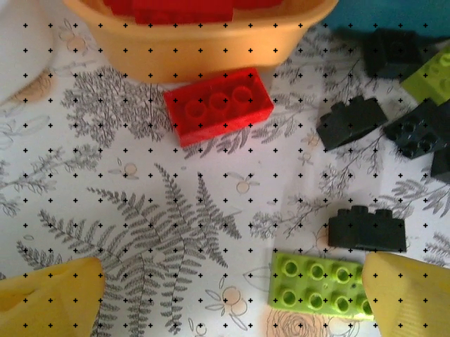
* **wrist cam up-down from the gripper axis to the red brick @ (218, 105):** up: 1.2 inches
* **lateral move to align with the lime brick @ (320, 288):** right: 2.1 inches
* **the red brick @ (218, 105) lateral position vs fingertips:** left: 0.3 inches
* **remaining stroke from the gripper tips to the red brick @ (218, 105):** 4.2 inches
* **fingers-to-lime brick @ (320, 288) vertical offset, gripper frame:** down: 2.4 inches
